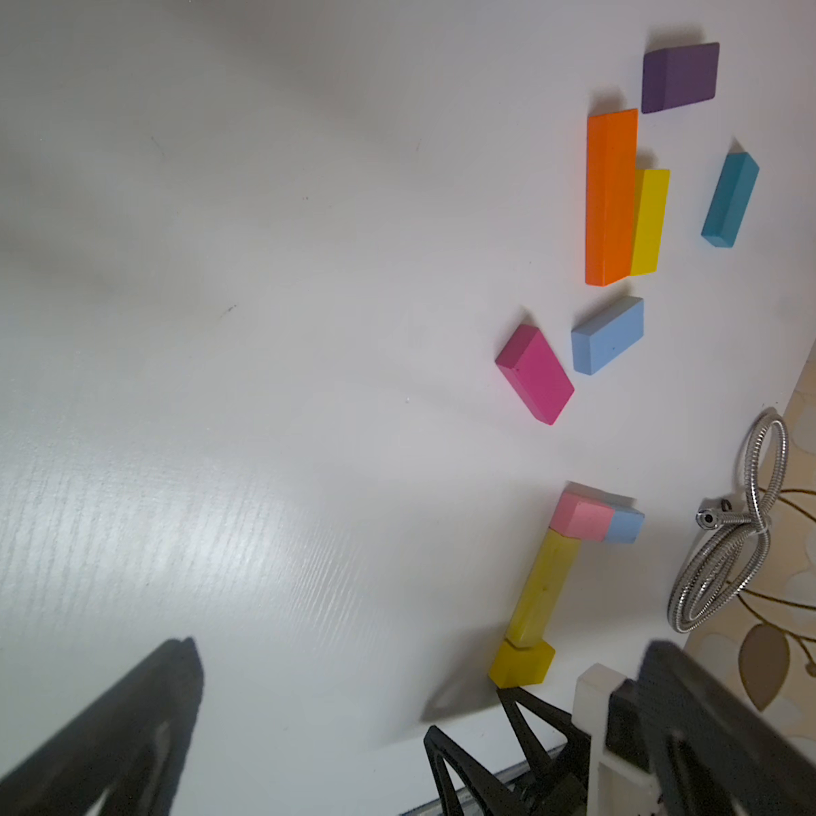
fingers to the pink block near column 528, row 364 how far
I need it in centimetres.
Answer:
19.6 cm
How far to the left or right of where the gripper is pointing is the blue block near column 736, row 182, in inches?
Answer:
right: 9.5 in
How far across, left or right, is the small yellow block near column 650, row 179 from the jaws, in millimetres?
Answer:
right: 142 mm
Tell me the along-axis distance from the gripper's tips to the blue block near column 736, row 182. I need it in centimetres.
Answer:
31.8 cm
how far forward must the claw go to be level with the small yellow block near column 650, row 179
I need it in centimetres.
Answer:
24.8 cm
